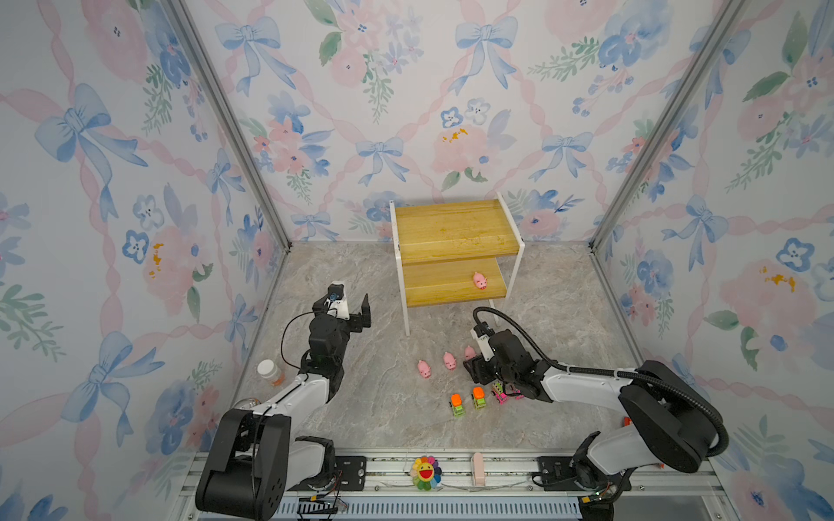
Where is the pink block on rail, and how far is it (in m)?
(479, 471), 0.738 m
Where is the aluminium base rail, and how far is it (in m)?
(402, 486), 0.744 m
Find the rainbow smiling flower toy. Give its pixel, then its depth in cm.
(426, 474), 75.1 cm
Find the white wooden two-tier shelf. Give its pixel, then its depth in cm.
(458, 253), 74.9 cm
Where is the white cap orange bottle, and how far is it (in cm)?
(267, 369), 83.5 cm
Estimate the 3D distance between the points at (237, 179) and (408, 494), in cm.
96.9
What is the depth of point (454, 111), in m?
0.897
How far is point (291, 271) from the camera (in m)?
1.152
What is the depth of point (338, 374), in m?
0.676
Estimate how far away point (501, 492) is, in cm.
73.9
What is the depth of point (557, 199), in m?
1.118
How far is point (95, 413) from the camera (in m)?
0.534
